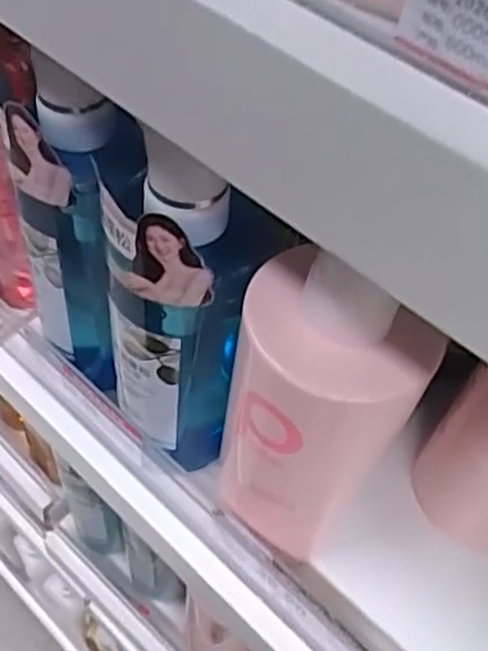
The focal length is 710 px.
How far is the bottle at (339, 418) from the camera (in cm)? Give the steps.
Edges: (383, 290), (226, 505)
True size ~ 12.0 cm
Size in pixels = sqrt((383 - 226)**2 + (505 - 290)**2) = 266 px
Distance from the camera = focal length * true size / size in pixels = 710 * 12.0 / 266 = 32.0 cm
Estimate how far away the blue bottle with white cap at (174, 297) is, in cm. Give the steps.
Edges: (164, 137), (191, 469)
True size ~ 16.1 cm
Size in pixels = sqrt((191 - 164)**2 + (469 - 137)**2) = 333 px
Distance from the camera = focal length * true size / size in pixels = 710 * 16.1 / 333 = 34.3 cm
